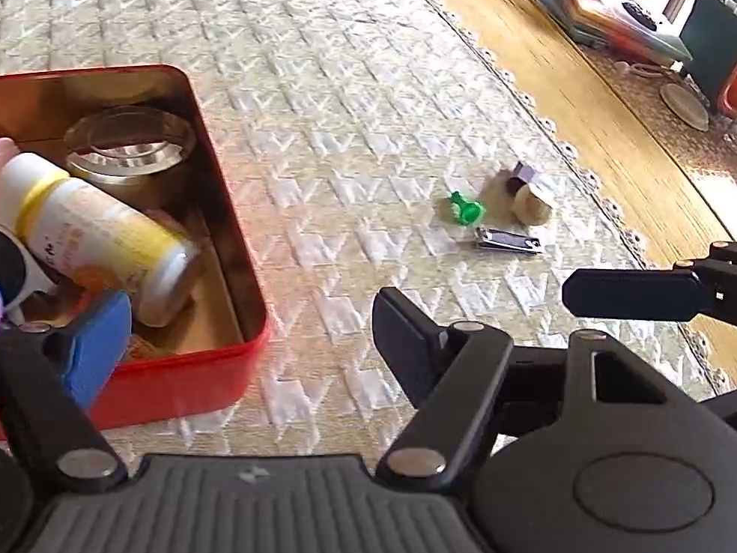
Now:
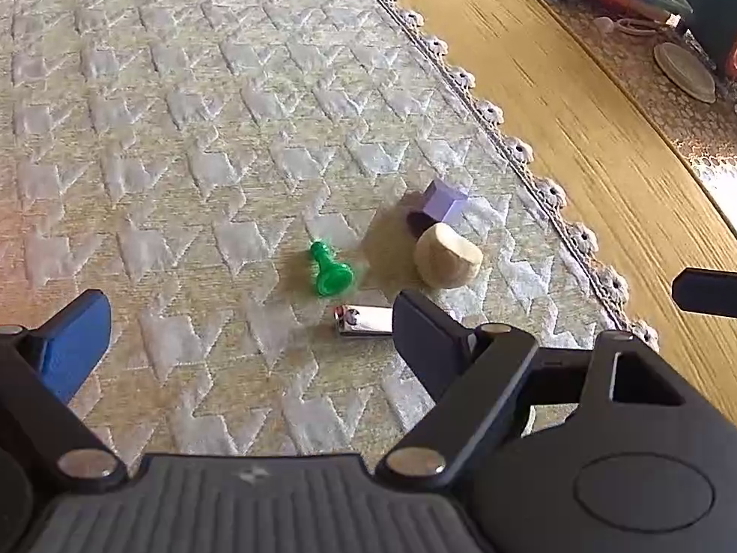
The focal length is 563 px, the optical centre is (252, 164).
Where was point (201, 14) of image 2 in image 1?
[344, 39]
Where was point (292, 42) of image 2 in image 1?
[411, 65]
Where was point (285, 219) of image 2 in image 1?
[431, 178]
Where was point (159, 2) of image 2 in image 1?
[311, 26]
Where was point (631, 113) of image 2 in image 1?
[643, 133]
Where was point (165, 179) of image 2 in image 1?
[351, 147]
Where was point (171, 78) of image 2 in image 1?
[337, 82]
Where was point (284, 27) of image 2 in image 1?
[403, 53]
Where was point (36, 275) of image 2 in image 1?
[278, 202]
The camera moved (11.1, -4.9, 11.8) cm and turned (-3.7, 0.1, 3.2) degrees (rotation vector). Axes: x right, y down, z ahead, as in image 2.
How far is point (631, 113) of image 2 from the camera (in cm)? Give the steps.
In image 1: (643, 133)
Lens distortion: too large to triangulate
Estimated depth ≈ 37.9 cm
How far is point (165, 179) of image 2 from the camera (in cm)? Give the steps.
In image 1: (351, 147)
Lens distortion: small
With the camera's turn undone = (351, 147) rotated by (3.7, -0.1, -3.2) degrees = (348, 105)
Parallax in x = 348 - 165 = 183 px
Pixels from centre = 348 - 252 = 96 px
Depth = (focal length * move right - pixels from centre * move ahead) / parallax = (563 * 11.1 - 96 * 11.8) / 183 = (6249.3 - 1132.8) / 183 = 5116.5 / 183 = 28.0 cm
